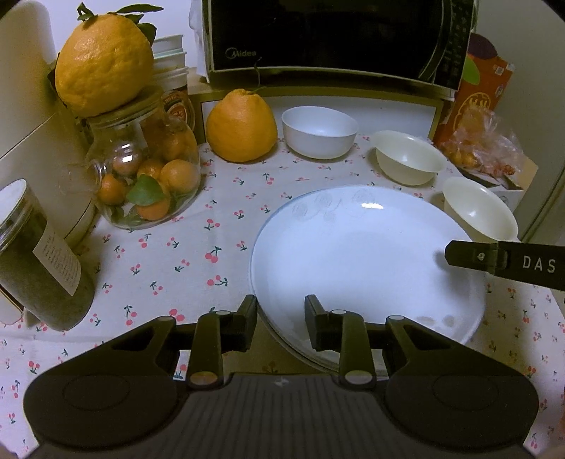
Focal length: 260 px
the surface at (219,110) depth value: 296 mm
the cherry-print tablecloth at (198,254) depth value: 232 mm
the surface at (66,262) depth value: 162 mm
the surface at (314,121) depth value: 381 mm
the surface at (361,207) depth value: 221 mm
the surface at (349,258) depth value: 207 mm
